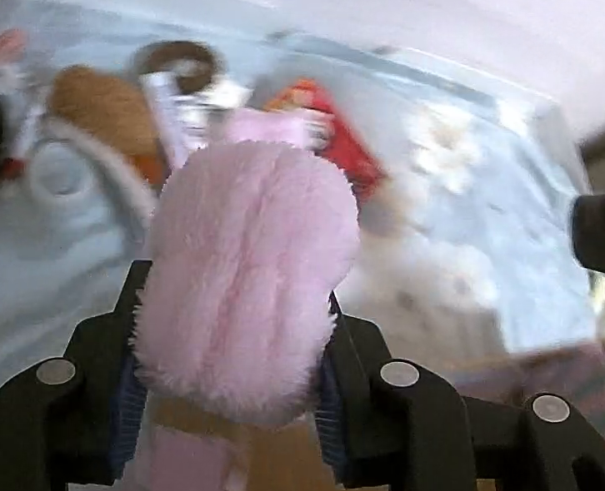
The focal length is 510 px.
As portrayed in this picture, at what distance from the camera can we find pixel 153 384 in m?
0.087

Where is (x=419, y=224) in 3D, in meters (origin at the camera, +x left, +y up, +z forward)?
(-0.095, 0.015, 0.409)

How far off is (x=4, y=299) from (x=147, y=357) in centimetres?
18.3

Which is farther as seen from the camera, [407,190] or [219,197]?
[407,190]

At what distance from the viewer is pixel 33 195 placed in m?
0.249

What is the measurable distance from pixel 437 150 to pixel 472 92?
0.077 m

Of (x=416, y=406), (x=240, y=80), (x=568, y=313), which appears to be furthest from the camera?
(x=568, y=313)

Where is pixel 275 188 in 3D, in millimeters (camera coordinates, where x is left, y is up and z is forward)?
(5, 11, 99)

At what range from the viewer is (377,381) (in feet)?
0.265

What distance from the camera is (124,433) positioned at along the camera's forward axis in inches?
2.90

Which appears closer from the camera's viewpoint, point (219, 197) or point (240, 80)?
point (219, 197)

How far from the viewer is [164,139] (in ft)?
0.915

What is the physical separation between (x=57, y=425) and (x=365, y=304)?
0.296 m

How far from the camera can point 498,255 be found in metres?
0.455

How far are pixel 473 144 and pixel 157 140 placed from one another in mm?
339

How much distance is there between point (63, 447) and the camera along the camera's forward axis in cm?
6.5

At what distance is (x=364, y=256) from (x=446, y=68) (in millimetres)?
186

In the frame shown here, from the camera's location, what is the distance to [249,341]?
0.089 metres

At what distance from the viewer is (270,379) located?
88mm

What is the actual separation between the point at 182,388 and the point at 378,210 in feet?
1.038

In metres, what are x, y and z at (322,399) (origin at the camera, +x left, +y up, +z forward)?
(-0.004, -0.027, 0.088)

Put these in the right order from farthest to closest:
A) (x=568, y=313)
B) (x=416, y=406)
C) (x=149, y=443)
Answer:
1. (x=568, y=313)
2. (x=149, y=443)
3. (x=416, y=406)

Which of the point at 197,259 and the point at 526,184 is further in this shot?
the point at 526,184
